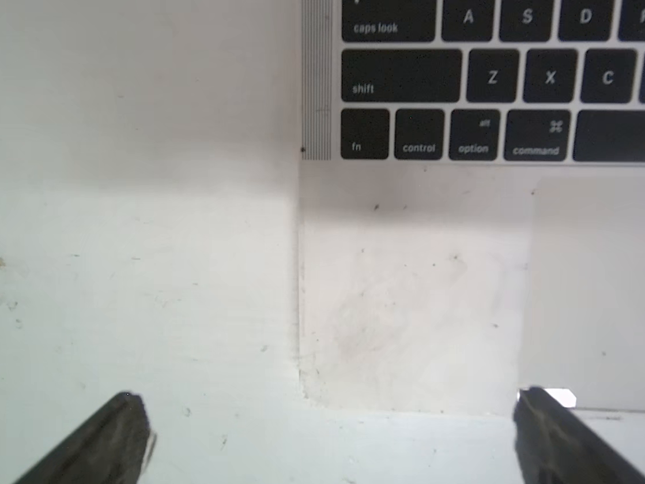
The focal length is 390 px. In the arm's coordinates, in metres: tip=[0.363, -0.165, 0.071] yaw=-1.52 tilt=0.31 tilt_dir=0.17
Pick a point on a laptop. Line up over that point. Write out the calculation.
Laptop: pixel (598, 147)
Going straight down, the gripper lands at: (338, 304)
Offset right in the picture ≈ 0.090 m
Offset up in the picture ≈ 0.056 m
Picture right, in the arm's axes = (cos(yaw), sin(yaw)) = (cos(-1.52), sin(-1.52)) = (0.051, -0.999)
Picture up, in the arm's axes = (-sin(yaw), cos(yaw)) = (0.999, 0.051)
Move = offset right × picture right + offset up × picture up = 0.090 × (0.051, -0.999) + 0.056 × (0.999, 0.051) = (0.061, -0.087) m
Goal = tip + move = (0.363, -0.165) + (0.061, -0.087) = (0.424, -0.252) m
Distance to move = √(0.061² + (-0.087)²) = 0.106 m
Lined up before the move (within 0.02 m)? 0.106 ≥ 0.02, so no
